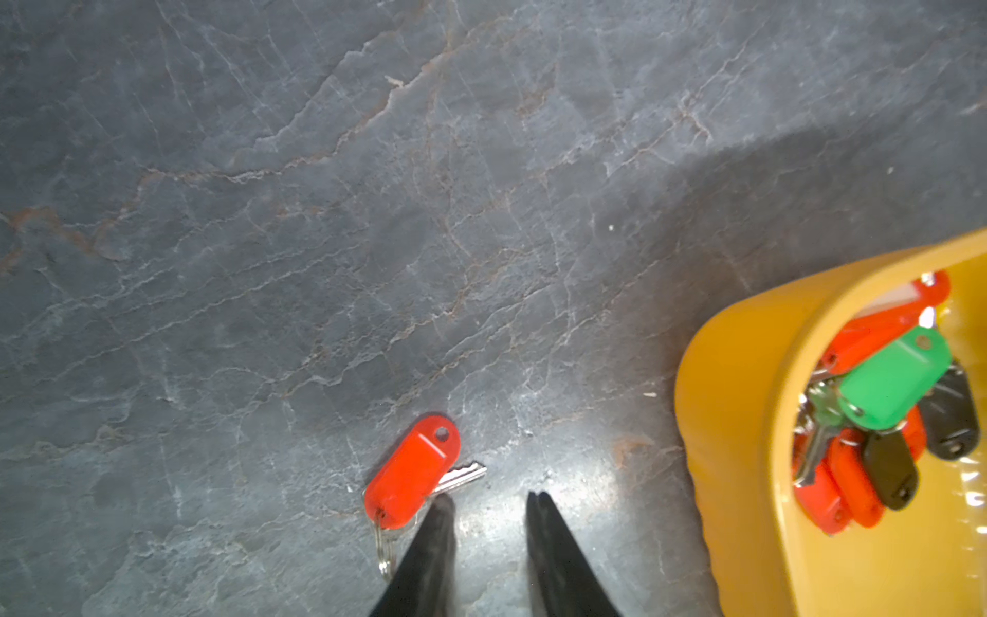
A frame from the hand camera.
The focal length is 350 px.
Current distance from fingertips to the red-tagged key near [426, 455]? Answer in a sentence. The distance separating the red-tagged key near [426, 455] from the fingertips is 5.7 cm.
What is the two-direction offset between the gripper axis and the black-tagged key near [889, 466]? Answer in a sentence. The sideways and vertical offset from the gripper's axis to the black-tagged key near [889, 466] is 17.4 cm right and 3.6 cm down.
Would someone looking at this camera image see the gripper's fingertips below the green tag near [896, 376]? Yes.
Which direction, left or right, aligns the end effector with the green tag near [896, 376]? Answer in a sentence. Horizontally, the green tag near [896, 376] is offset from the gripper to the right.
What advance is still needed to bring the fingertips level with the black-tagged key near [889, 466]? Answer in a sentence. Along where the gripper points, the separation between its tips and the black-tagged key near [889, 466] is 4.3 cm.
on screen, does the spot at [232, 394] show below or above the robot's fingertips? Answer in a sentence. The spot at [232, 394] appears above the robot's fingertips in the picture.
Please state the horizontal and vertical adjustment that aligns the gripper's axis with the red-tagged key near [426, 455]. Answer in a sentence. To line the gripper up with the red-tagged key near [426, 455] in its own frame, it should move 2.7 cm left and 2.8 cm down.
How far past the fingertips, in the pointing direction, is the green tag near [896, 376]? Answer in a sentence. The forward distance from the fingertips along the approach axis to the green tag near [896, 376] is 5.4 cm.
